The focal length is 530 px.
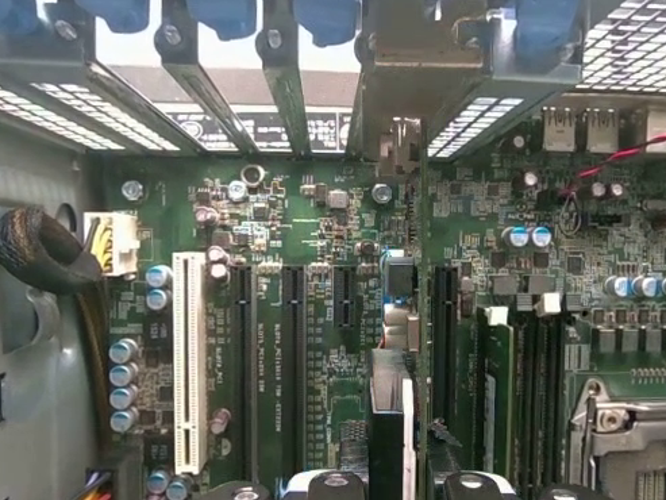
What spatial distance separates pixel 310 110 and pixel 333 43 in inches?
1.66

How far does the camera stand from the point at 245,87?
5.18 inches

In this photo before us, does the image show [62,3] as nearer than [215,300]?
Yes

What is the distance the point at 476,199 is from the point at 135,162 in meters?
0.139

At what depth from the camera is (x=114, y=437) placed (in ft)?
0.705

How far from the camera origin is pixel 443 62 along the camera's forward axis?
0.110 metres

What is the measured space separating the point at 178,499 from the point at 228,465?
0.023 metres

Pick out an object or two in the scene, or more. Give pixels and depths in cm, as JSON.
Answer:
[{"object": "green motherboard", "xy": [331, 254], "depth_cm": 22.0}]

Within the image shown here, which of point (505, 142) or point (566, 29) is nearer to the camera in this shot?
point (566, 29)

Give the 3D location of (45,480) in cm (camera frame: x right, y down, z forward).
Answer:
(-9.8, 7.9, 18.3)

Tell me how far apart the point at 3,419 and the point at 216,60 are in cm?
12.7

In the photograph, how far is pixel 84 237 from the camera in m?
0.209

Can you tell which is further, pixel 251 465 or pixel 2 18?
pixel 251 465

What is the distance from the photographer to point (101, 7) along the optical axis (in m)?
0.102

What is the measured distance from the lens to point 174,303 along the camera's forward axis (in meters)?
0.209

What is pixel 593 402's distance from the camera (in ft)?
0.648

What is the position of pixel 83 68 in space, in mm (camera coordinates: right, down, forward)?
(-51, -37, 114)

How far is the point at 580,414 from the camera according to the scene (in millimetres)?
218
